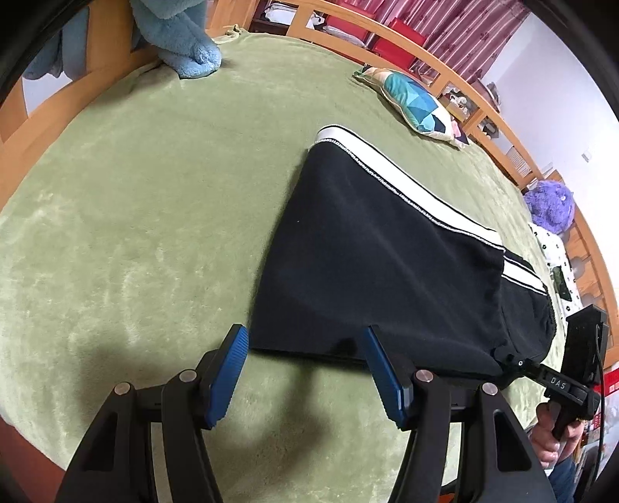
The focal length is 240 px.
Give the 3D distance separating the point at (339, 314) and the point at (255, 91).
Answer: 395 mm
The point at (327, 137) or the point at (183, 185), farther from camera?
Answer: the point at (327, 137)
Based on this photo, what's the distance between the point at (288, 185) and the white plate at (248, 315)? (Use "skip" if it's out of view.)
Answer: skip
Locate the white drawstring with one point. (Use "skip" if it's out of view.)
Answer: skip
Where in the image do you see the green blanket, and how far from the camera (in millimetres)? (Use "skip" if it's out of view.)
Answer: (147, 201), 167 mm
